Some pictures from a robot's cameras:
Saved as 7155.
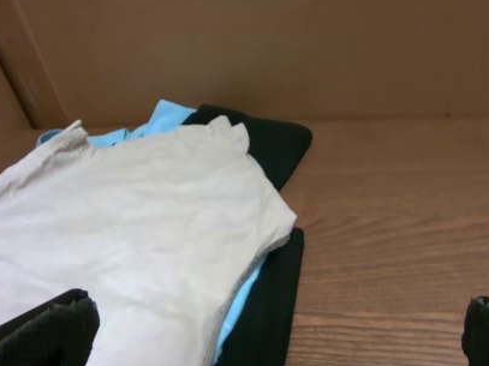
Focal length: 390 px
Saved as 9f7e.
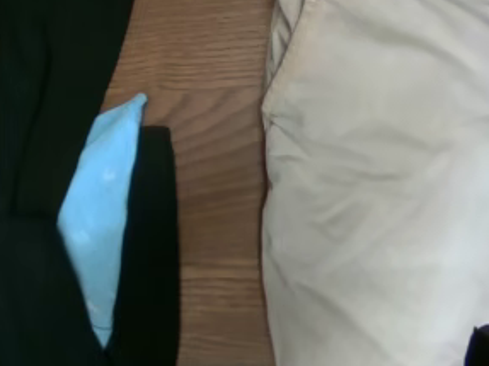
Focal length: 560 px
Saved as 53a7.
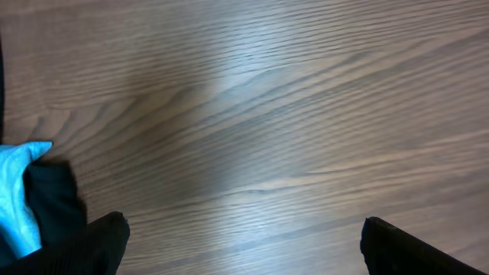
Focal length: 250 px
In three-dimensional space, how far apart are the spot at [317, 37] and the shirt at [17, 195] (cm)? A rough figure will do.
A string stretched from the spot at [317, 37] to the shirt at [17, 195] would measure 32cm.
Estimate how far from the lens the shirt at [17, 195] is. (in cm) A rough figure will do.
In camera coordinates, the shirt at [17, 195] has a depth of 23cm.
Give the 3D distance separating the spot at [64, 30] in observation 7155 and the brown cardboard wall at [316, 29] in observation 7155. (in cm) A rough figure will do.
The direct distance between the spot at [64, 30] in observation 7155 and the brown cardboard wall at [316, 29] in observation 7155 works out to 37cm.
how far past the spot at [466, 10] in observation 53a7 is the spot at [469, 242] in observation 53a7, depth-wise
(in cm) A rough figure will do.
From the viewpoint, the spot at [469, 242] in observation 53a7 is farther than the spot at [466, 10] in observation 53a7 by approximately 8cm.
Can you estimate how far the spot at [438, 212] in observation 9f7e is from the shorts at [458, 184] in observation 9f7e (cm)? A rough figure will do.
Between the shorts at [458, 184] in observation 9f7e and the spot at [438, 212] in observation 9f7e, the distance is 2cm.
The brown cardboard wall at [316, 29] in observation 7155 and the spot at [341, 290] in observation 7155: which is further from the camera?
Comparing the brown cardboard wall at [316, 29] in observation 7155 with the spot at [341, 290] in observation 7155, the object at greater depth is the brown cardboard wall at [316, 29] in observation 7155.
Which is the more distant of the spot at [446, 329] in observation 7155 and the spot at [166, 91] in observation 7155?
Between the spot at [446, 329] in observation 7155 and the spot at [166, 91] in observation 7155, the greater distance from the camera belongs to the spot at [166, 91] in observation 7155.
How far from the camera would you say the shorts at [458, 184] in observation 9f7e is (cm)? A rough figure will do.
The shorts at [458, 184] in observation 9f7e appears at a camera distance of 38cm.
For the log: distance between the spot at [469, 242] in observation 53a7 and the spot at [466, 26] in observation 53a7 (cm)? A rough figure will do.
As the crow flies, the spot at [469, 242] in observation 53a7 to the spot at [466, 26] in observation 53a7 is 29cm.
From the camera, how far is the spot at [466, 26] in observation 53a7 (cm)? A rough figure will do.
By my estimate, the spot at [466, 26] in observation 53a7 is 27cm from the camera.
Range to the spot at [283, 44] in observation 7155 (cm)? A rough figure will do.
Relative to the camera, the spot at [283, 44] in observation 7155 sits at a depth of 54cm.
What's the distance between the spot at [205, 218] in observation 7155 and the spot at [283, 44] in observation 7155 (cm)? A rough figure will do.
In the real scene, the spot at [205, 218] in observation 7155 and the spot at [283, 44] in observation 7155 are separated by 31cm, point to point.
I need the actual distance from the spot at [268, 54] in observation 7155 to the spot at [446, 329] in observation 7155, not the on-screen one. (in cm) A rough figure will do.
The vector from the spot at [268, 54] in observation 7155 to the spot at [446, 329] in observation 7155 has a length of 42cm.
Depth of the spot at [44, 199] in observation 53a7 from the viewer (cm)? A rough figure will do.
Looking through the camera, the spot at [44, 199] in observation 53a7 is about 24cm away.
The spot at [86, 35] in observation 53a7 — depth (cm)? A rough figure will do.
The spot at [86, 35] in observation 53a7 lies at roughly 23cm from the camera.
